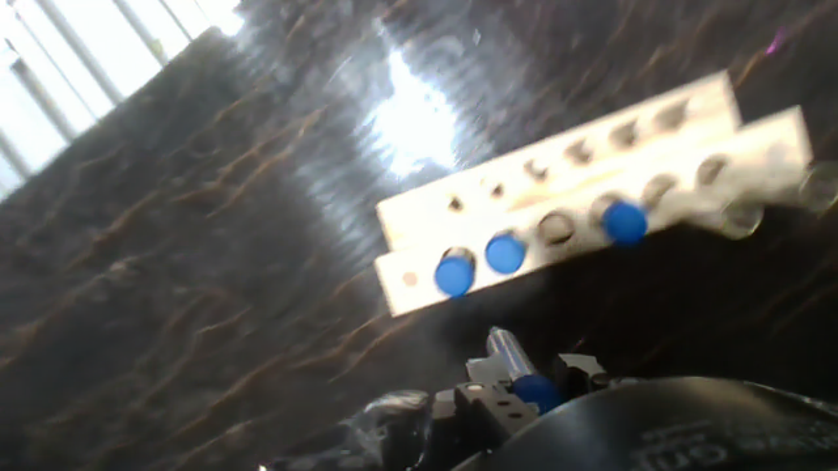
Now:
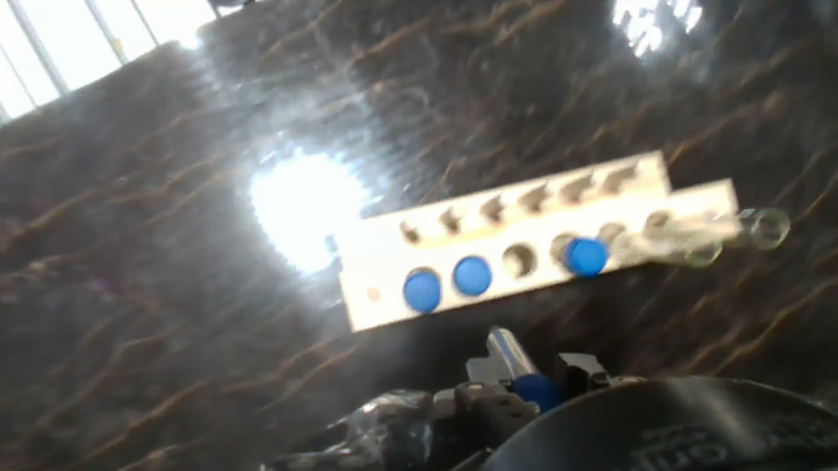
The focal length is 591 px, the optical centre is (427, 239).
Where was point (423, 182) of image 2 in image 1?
[464, 143]
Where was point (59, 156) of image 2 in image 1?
[120, 162]
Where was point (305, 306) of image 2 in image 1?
[359, 282]
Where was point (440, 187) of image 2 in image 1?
[482, 146]
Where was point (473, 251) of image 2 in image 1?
[509, 224]
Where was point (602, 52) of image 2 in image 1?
out of view
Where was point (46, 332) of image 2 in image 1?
[134, 325]
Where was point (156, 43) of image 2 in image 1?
[189, 38]
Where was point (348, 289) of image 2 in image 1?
[386, 276]
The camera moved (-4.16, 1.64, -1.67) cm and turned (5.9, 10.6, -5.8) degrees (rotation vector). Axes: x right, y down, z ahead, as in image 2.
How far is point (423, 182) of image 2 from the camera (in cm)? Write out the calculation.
In image 1: (464, 143)
Lens distortion: small
With the camera's turn undone = (464, 143) rotated by (-5.9, -10.6, 5.8) degrees = (361, 203)
Disparity in x = 361 - 423 = -62 px
Pixels from centre = 361 - 427 = -66 px
Depth = (focal length * move right - pixels from centre * move ahead) / disparity = (591 * (-4.16) - (-66) * (-1.67)) / (-62) = (-2458.56 - 110.22) / (-62) = -2568.78 / (-62) = 41.4 cm
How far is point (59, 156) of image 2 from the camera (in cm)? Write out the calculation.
In image 1: (120, 162)
Lens distortion: small
With the camera's turn undone = (120, 162) rotated by (-5.9, -10.6, 5.8) degrees = (-23, 178)
Disparity in x = -23 - 59 = -82 px
Pixels from centre = -23 - 427 = -450 px
Depth = (focal length * move right - pixels from centre * move ahead) / disparity = (591 * (-4.16) - (-450) * (-1.67)) / (-82) = (-2458.56 - 751.5) / (-82) = -3210.06 / (-82) = 39.1 cm
